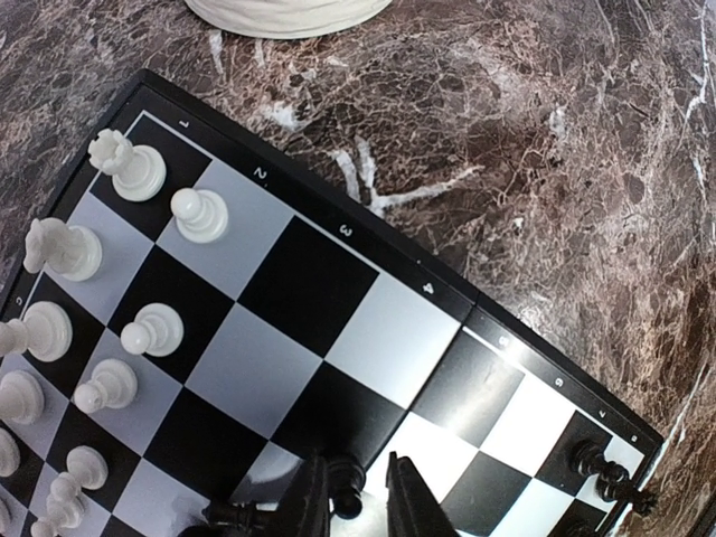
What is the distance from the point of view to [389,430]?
0.381 feet

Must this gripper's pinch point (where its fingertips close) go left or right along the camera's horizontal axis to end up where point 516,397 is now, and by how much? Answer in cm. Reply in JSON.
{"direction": "right", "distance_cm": 5.7}

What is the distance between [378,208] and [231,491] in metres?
0.110

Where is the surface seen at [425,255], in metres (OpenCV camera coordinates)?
(0.024, -0.004, 0.120)

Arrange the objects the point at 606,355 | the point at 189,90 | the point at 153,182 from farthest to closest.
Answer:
the point at 606,355 → the point at 189,90 → the point at 153,182

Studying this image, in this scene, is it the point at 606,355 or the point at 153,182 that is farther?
the point at 606,355

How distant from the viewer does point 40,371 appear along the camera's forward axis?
10.0 cm

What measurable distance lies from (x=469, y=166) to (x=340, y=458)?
11.5 centimetres

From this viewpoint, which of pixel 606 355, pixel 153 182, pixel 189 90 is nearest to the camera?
pixel 153 182

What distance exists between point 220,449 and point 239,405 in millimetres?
17

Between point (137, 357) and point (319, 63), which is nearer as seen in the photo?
point (137, 357)

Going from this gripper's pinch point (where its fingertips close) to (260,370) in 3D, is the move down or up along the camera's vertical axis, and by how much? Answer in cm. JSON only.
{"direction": "up", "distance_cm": 2.4}

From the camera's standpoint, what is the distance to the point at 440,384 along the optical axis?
11.9 cm

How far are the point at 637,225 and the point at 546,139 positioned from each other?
6.7 centimetres

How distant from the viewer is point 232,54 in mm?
129

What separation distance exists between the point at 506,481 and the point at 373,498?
5.2 cm

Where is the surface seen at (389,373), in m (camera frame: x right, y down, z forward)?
(0.013, 0.032, 0.117)

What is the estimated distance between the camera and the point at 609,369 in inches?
5.80

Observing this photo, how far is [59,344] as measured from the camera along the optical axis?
97 mm

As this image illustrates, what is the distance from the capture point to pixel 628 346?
14.9cm

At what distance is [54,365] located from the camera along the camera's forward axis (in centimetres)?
10.1

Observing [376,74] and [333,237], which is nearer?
[333,237]

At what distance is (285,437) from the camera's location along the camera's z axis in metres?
0.111

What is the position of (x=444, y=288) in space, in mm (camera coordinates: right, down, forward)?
(31, 6, 120)

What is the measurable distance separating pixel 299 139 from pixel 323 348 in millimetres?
73

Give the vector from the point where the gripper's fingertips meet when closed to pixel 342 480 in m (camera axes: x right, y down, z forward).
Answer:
(-0.004, 0.008, 0.010)

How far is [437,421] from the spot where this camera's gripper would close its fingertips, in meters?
0.038
